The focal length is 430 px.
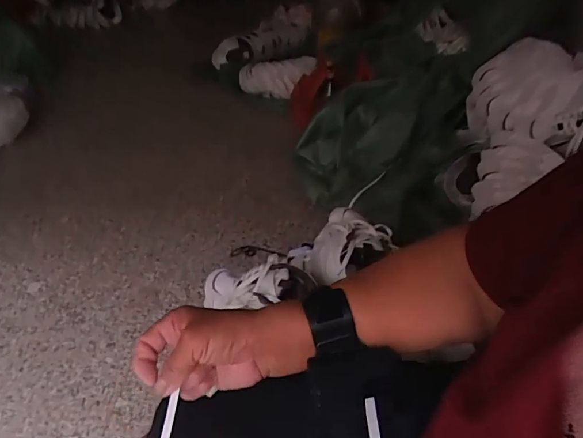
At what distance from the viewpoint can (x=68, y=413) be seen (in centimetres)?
80.5

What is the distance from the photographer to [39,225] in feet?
3.950

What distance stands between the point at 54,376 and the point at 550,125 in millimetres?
1124

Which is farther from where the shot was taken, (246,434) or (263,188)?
(263,188)

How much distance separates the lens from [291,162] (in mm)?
1259

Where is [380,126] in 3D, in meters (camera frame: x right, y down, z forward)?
(0.226, -0.235, 1.099)

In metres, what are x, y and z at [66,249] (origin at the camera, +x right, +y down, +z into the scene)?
(-0.613, 0.084, 1.138)

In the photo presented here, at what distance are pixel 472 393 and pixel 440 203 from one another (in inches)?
33.60

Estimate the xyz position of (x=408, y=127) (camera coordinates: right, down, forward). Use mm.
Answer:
(296, -231, 1096)

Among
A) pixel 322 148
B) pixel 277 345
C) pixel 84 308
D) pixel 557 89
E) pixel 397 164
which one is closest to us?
pixel 277 345

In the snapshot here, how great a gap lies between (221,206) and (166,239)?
0.711 feet

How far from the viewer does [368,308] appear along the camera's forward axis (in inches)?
13.94

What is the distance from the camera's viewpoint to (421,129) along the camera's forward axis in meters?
1.115

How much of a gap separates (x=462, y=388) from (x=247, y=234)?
2.910 feet

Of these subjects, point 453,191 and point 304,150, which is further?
point 304,150

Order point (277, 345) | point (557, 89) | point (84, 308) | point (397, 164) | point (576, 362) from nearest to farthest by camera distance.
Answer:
1. point (576, 362)
2. point (277, 345)
3. point (557, 89)
4. point (84, 308)
5. point (397, 164)

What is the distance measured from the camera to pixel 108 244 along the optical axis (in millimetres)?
1139

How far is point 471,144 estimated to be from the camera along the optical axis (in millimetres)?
1072

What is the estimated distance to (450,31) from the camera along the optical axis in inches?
44.91

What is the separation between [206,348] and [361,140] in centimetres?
86.1

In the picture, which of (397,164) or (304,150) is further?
(304,150)

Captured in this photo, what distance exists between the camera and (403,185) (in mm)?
1093

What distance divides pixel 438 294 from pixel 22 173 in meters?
1.460
